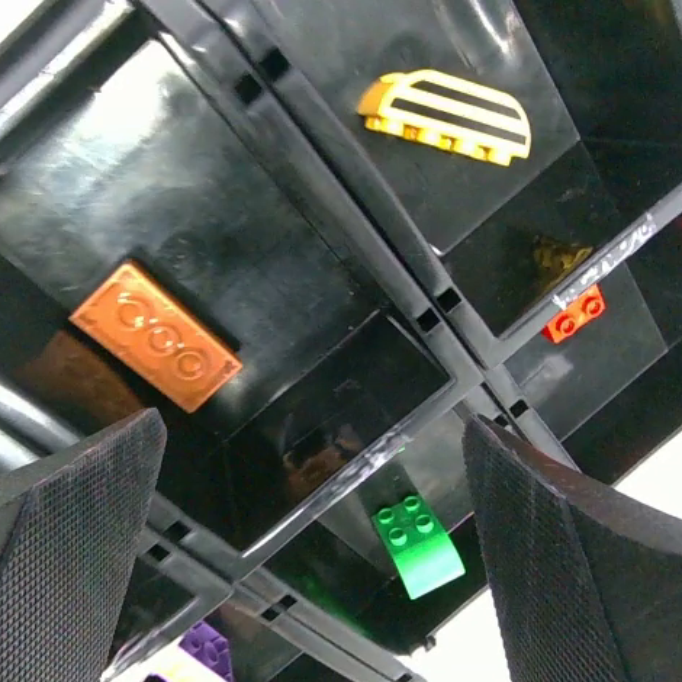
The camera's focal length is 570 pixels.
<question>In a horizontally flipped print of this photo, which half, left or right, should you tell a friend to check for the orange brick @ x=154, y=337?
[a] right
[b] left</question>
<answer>a</answer>
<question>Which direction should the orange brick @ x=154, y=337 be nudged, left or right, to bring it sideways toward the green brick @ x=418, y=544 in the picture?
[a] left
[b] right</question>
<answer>b</answer>
